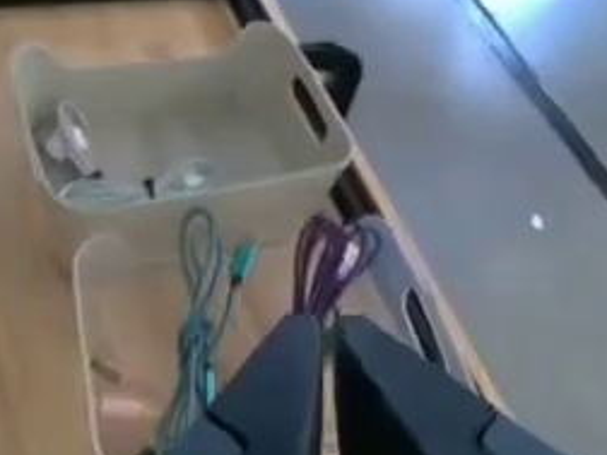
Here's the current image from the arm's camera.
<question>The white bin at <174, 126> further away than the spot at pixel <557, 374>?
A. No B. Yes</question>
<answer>A</answer>
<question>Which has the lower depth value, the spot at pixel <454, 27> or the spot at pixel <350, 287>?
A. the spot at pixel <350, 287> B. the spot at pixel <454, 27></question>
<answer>A</answer>
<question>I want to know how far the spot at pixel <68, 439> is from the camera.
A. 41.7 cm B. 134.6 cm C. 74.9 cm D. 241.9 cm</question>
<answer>A</answer>
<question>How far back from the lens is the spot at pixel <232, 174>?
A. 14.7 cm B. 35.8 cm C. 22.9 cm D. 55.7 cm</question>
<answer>D</answer>
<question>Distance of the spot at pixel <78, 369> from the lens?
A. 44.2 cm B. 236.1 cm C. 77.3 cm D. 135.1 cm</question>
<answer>A</answer>
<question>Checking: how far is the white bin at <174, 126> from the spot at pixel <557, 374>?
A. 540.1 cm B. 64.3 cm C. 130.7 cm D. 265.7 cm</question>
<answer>C</answer>
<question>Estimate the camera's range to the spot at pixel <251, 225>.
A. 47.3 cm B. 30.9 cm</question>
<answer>A</answer>
